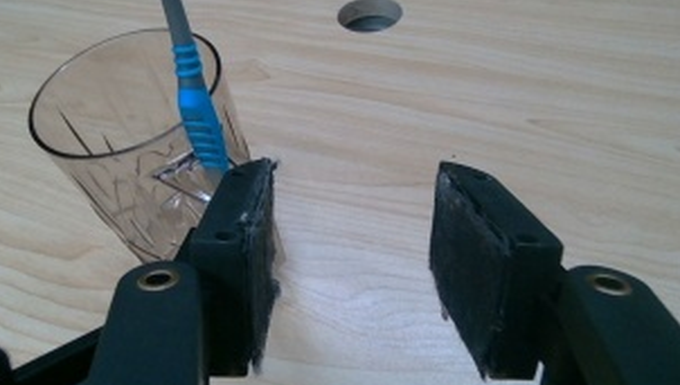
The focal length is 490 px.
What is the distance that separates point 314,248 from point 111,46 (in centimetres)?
13.5

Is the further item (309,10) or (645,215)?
(309,10)

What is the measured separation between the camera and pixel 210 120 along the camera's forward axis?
6.32 inches

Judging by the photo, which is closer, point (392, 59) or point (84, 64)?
point (84, 64)

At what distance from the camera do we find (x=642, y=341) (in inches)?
2.36

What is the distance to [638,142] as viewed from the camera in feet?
0.90

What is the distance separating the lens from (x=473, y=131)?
0.29 meters

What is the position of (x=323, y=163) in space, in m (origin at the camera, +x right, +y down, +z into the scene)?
(-0.010, -0.017, 0.287)

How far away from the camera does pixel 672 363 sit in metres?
0.06

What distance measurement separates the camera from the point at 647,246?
0.24 metres

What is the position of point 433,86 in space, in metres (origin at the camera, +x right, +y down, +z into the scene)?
(0.060, -0.069, 0.319)

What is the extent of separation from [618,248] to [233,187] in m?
0.21

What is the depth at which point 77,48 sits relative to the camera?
393mm

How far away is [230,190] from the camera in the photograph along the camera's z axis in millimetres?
89

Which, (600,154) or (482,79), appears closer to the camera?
(600,154)

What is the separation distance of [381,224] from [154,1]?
1.041 feet

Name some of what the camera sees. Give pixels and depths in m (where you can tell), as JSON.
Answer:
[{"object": "toothbrush", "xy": [192, 93], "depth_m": 0.154}, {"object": "clear cut-glass tumbler", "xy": [109, 140]}]

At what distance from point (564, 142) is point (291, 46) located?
7.84 inches
